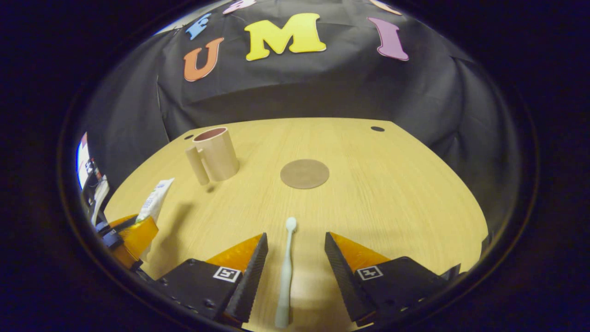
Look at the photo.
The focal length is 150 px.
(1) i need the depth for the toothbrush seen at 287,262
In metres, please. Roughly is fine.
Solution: 0.13 m
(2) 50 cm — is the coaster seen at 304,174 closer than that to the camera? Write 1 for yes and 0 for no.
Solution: 1
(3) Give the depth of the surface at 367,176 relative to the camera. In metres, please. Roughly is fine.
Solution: 0.26 m
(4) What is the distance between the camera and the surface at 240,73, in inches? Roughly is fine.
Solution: 21 in
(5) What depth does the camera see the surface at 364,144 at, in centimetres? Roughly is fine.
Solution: 39 cm
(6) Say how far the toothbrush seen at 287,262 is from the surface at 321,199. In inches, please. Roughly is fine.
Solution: 5 in
